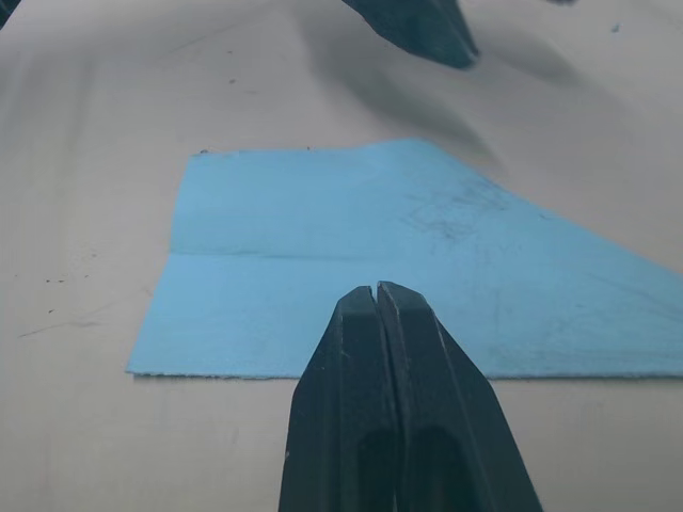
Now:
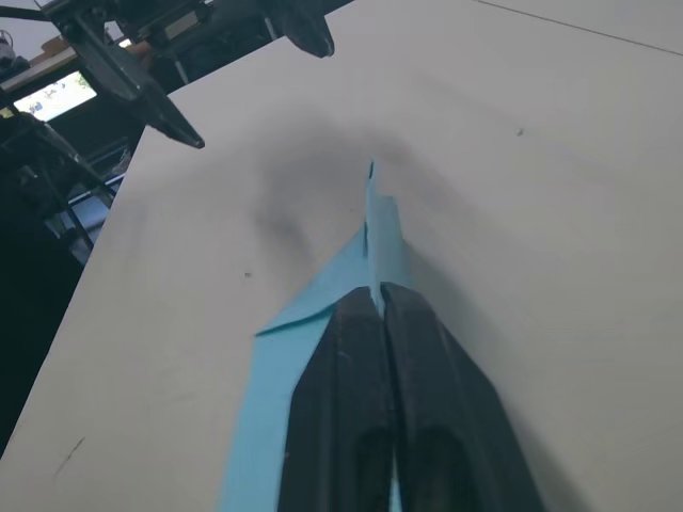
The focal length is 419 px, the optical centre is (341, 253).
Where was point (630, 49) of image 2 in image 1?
out of view
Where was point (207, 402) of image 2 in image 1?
[106, 327]
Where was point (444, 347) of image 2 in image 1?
on the gripper
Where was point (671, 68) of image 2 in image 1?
out of view
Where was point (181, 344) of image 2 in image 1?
[74, 231]
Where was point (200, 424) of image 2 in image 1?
[90, 359]
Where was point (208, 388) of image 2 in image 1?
[110, 305]
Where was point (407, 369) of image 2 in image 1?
on the gripper
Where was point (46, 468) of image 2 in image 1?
out of view
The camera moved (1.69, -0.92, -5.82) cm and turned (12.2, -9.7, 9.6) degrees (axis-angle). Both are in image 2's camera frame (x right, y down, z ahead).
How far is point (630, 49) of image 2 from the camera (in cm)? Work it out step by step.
Match in image 1: out of view, so can't triangulate
Estimated depth: about 23.3 cm
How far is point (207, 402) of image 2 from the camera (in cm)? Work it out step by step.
Match in image 1: (106, 327)
Lens distortion: small
Corrected for the turn = (106, 327) rotated by (-12.2, 9.7, -9.6) degrees = (202, 448)
Parallax in y = 448 - 402 = 46 px
Pixels from centre = 448 - 253 = 195 px
Depth = (focal length * move down - pixels from centre * move ahead) / parallax = (419 * (-0.92) - 195 * (-5.82)) / 46 = (-385.48 - (-1134.9)) / 46 = 749.42 / 46 = 16.3 cm
